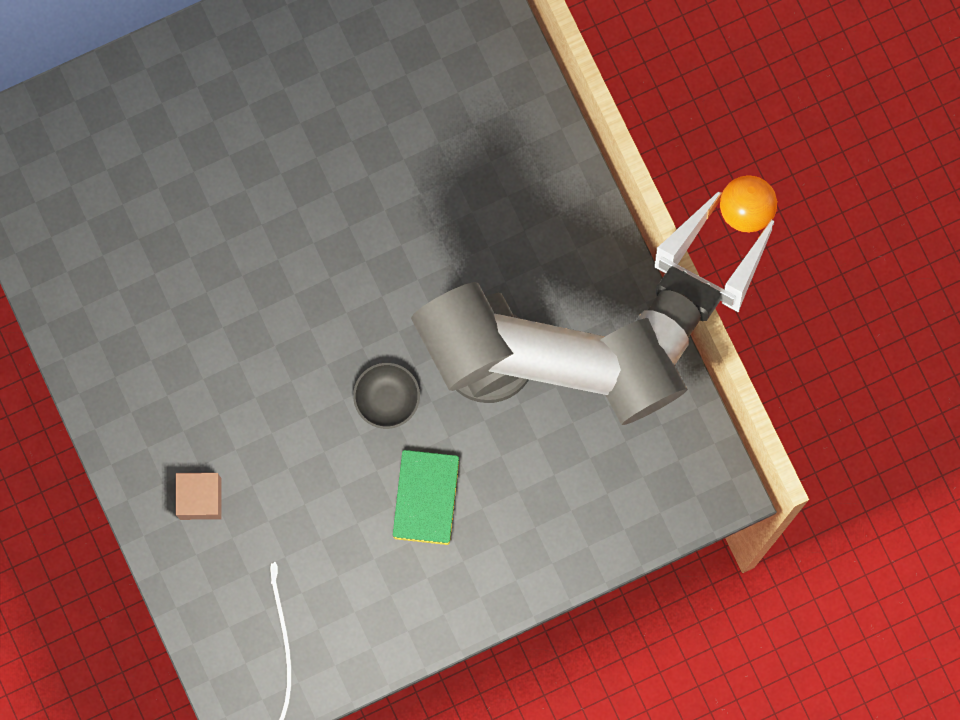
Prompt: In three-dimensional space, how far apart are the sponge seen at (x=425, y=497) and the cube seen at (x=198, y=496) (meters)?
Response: About 0.29 metres

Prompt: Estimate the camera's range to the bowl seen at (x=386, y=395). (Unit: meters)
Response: About 4.08 metres

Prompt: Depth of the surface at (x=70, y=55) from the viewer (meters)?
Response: About 4.14 metres

